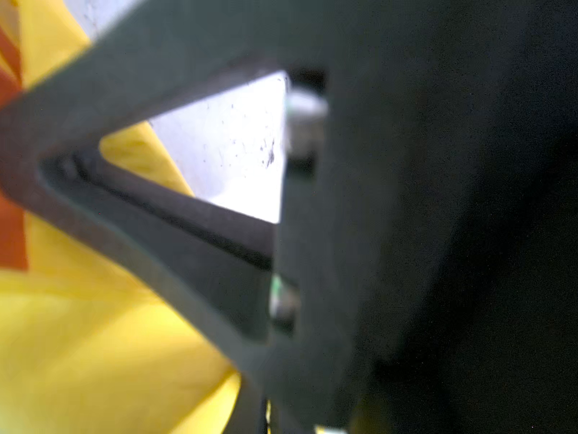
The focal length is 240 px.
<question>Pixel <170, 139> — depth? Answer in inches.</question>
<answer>3.3 inches from the camera.</answer>
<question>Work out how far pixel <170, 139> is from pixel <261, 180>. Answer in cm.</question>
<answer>About 4.4 centimeters apart.</answer>
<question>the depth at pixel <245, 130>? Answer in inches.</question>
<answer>It's roughly 4.3 inches from the lens.</answer>
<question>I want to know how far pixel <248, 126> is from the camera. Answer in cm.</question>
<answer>Depth: 11.1 centimeters.</answer>
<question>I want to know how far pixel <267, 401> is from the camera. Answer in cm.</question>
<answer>The depth is 6.7 centimeters.</answer>
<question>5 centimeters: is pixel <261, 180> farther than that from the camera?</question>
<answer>Yes</answer>
